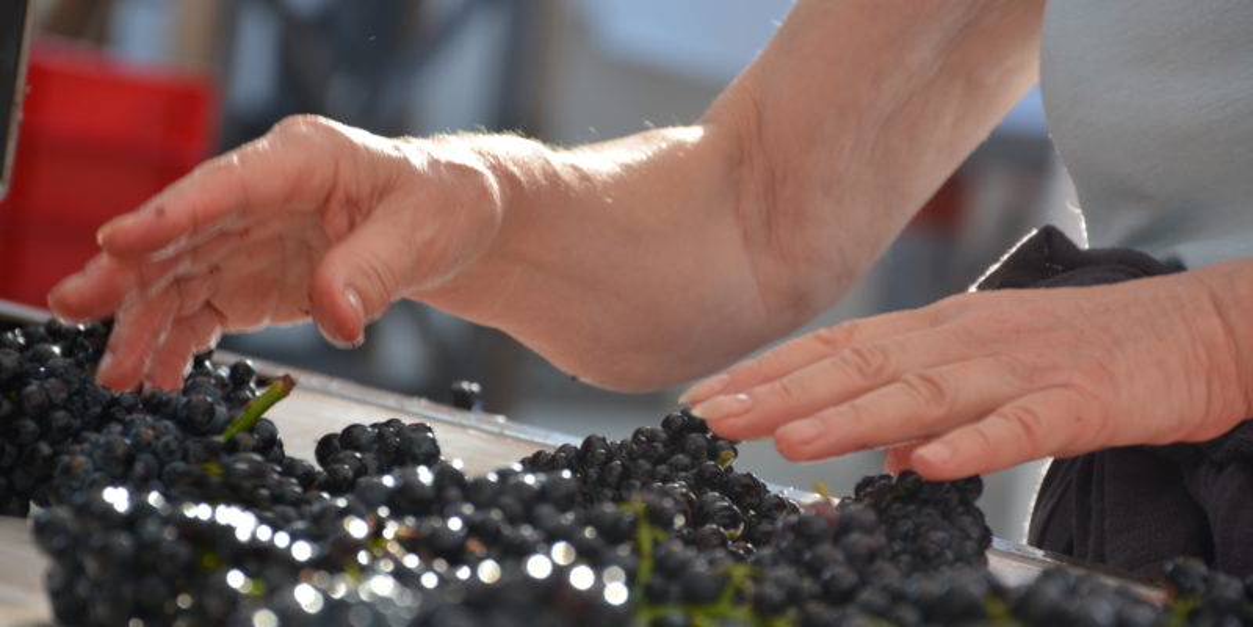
<question>What distance separates the grape cluster at (373, 452) from the camera? Say it as you would aloud.</question>
<answer>Eight hundred twenty-nine millimetres.</answer>
